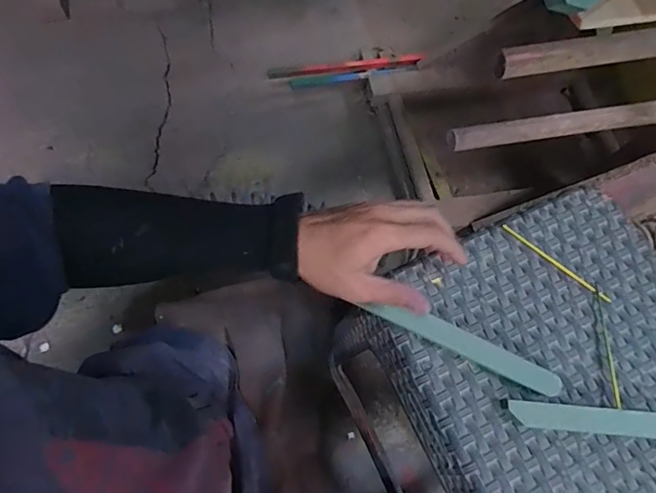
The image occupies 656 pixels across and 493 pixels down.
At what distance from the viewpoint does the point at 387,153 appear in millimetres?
1073

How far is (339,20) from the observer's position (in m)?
1.256

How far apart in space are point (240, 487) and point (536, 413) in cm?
31.0

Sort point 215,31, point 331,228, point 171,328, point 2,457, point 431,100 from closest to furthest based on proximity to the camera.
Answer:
point 2,457 → point 331,228 → point 171,328 → point 431,100 → point 215,31

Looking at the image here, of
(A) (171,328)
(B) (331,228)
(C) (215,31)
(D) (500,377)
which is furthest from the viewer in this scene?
(C) (215,31)

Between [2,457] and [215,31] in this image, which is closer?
[2,457]

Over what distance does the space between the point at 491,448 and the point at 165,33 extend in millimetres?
1197

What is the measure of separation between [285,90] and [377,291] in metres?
0.850

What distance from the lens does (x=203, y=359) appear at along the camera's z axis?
0.551 m

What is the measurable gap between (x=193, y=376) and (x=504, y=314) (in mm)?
341

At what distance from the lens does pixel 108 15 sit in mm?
1205

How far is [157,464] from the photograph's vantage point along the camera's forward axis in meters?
0.347

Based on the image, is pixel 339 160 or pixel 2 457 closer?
pixel 2 457

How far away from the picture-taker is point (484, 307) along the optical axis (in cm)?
43.9

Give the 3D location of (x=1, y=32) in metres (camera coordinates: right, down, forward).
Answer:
(-0.809, -0.529, 1.166)

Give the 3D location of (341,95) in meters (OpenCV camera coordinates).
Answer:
(0.032, -0.354, 1.103)

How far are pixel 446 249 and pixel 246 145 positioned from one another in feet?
2.702

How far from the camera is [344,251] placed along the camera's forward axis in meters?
0.360

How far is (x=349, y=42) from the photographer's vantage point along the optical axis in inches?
48.73

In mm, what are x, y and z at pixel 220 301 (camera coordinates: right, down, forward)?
(-134, 69, 587)

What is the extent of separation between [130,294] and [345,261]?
0.676m

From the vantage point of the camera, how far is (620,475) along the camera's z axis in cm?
39.1

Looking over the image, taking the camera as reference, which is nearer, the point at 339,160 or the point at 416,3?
the point at 339,160
